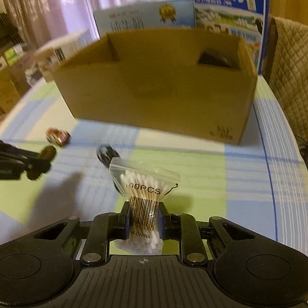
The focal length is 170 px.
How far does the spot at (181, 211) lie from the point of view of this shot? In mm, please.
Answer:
214 millimeters, roughly.
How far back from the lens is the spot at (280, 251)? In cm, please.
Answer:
5.1 centimeters or so.
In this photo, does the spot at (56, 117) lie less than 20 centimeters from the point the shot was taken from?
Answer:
no
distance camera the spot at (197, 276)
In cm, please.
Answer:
The depth is 4.6 centimeters.
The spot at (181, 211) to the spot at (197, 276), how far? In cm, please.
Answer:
That's roughly 17.2 centimeters.
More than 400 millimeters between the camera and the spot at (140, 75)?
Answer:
no
